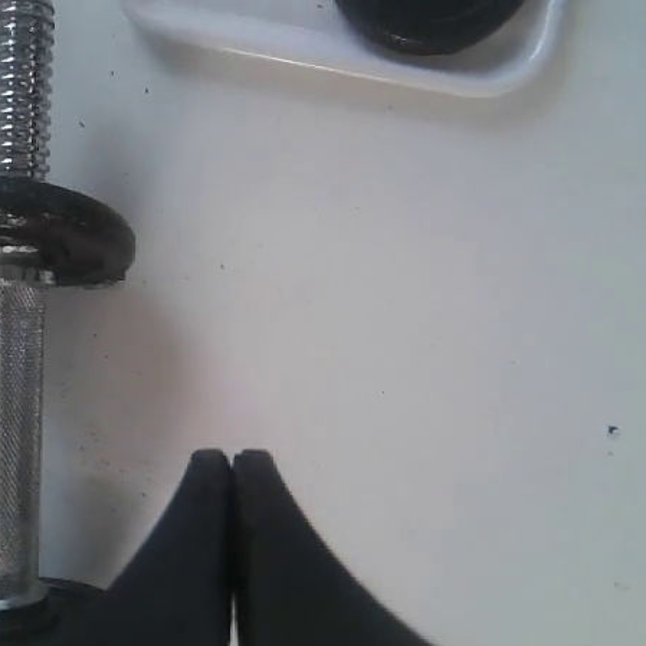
how far r the fingers from the bar at pixel (9,416)
In centimetres, please.
~16.4 centimeters.
how far is the black plate at pixel (425,22) in front of gripper along the direction its pointing
In centimetres, please.
~22.3 centimeters.
Please give the horizontal and the vertical move that line up the jaws with the black plate at pixel (425,22). In centimetres, please.
8.4 centimeters right; 8.1 centimeters up.
